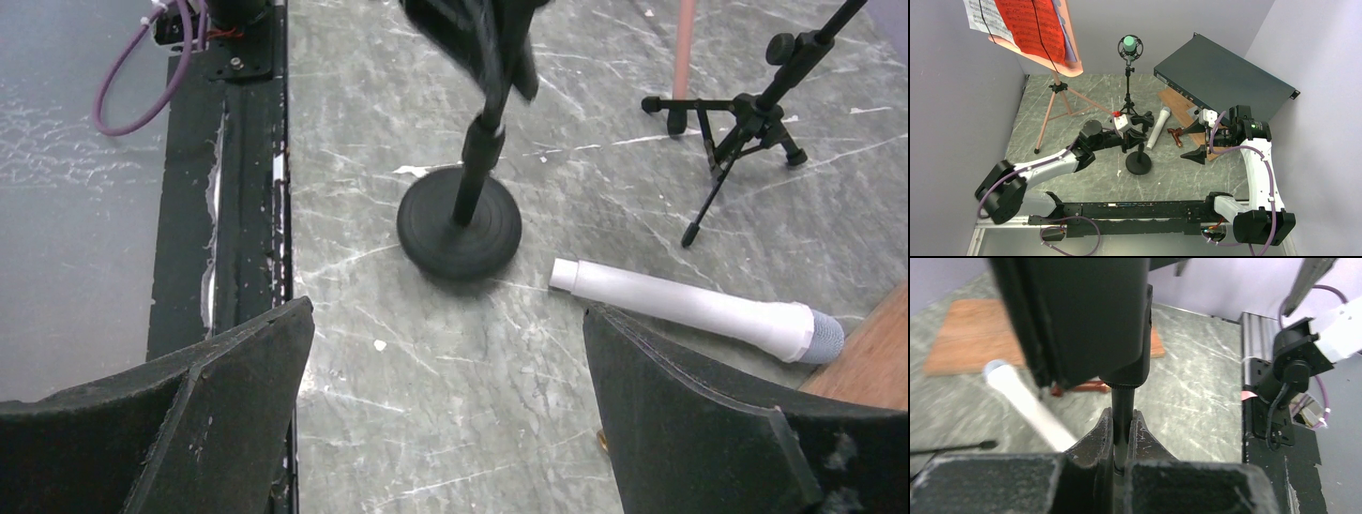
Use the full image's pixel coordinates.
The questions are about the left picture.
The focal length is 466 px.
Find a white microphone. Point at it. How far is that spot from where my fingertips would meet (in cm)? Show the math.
Where the fingertips would meet: pixel (444, 314), depth ≈ 14.9 cm
White microphone: pixel (686, 308), depth ≈ 38.1 cm
Forward = object depth − fingertip depth = 38.1 − 14.9 = 23.2 cm
Right of the fingertips ≈ 19.0 cm
Down from the fingertips ≈ 2.6 cm
Total distance = √(forward² + right² + down²) = √(23.2² + 19.0² + 2.6²) = 30.1 cm
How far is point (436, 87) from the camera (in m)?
0.511
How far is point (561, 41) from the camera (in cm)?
54.1
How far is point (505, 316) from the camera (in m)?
0.409
